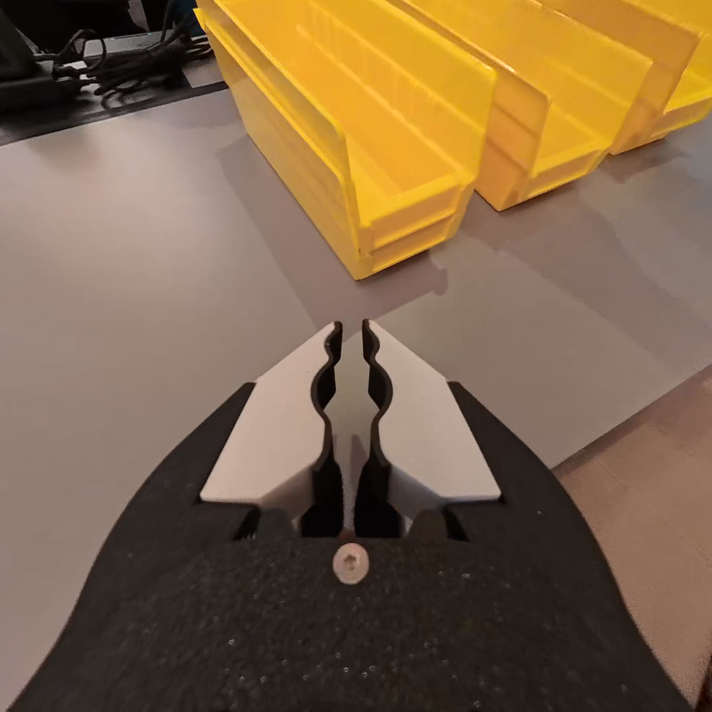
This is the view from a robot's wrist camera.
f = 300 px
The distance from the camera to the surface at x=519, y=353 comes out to 24 cm.
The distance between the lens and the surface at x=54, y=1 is 114 cm.
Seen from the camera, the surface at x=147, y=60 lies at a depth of 39 cm.
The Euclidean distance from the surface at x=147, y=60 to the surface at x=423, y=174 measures 43 cm.
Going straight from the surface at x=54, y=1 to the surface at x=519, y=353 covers 206 cm.
